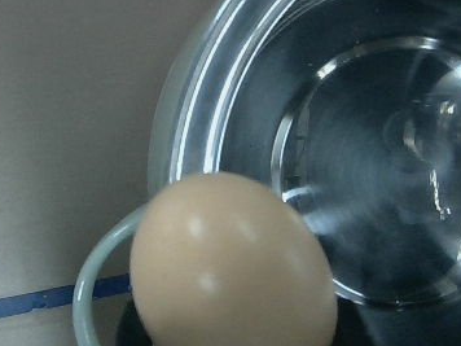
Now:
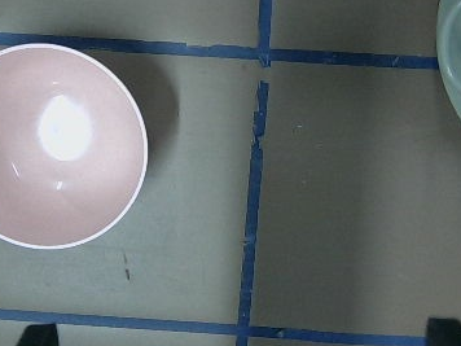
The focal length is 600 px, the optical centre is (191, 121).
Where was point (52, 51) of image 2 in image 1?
out of view
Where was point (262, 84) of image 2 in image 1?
out of view
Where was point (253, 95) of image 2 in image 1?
out of view
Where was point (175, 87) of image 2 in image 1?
out of view
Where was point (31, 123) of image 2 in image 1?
out of view
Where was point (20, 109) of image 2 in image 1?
out of view
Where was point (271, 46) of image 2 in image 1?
out of view
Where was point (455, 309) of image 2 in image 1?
out of view
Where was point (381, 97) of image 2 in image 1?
hidden
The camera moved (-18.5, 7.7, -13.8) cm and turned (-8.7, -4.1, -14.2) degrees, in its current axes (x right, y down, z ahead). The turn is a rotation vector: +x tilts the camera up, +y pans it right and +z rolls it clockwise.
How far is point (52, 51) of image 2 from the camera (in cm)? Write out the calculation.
Same point in image 1: out of view, so can't triangulate
Estimated depth ≈ 41.6 cm
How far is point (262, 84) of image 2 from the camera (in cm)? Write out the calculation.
Same point in image 1: out of view, so can't triangulate
Estimated depth ≈ 48.4 cm
